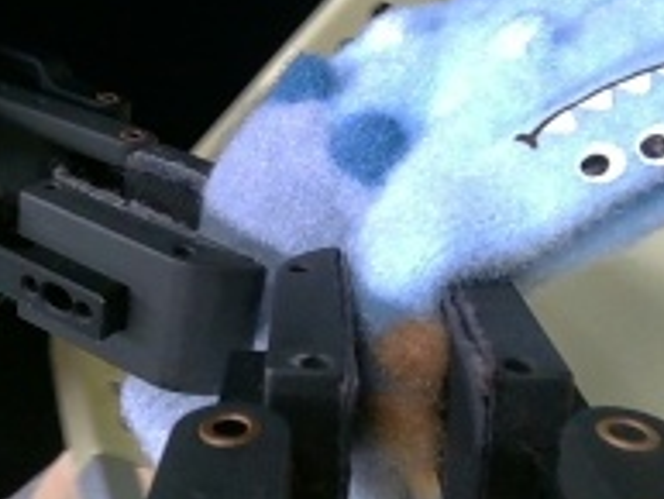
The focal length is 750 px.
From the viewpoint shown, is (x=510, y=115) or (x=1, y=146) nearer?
(x=510, y=115)

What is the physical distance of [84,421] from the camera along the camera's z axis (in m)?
0.21

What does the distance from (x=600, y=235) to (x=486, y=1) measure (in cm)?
4.0

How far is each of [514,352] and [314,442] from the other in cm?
2.2

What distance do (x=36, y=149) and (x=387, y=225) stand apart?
0.09 m

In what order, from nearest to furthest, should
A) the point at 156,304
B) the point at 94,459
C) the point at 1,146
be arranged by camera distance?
1. the point at 156,304
2. the point at 1,146
3. the point at 94,459

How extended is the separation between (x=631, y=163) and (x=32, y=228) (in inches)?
3.37

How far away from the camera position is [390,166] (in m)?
0.10

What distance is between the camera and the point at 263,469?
0.06 meters

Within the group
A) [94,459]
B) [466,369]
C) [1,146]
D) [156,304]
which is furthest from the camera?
[94,459]

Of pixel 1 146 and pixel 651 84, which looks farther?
pixel 1 146

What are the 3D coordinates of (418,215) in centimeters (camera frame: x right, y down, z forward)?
(1.1, -0.4, 9.7)

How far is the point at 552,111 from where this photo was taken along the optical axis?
3.78 inches

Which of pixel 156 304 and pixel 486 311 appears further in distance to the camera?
pixel 156 304

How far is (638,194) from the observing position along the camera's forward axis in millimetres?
96

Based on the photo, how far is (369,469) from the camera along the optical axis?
95mm

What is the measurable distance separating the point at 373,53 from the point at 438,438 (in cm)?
5.8

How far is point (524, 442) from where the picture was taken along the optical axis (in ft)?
0.24

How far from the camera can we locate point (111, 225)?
0.363 ft

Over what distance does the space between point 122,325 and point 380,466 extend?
1.79 inches

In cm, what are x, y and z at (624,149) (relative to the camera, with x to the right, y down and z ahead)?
(3.5, -1.2, 9.1)

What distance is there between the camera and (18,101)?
0.15 metres

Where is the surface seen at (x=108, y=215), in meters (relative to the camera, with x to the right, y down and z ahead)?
(-0.034, -0.005, 0.113)
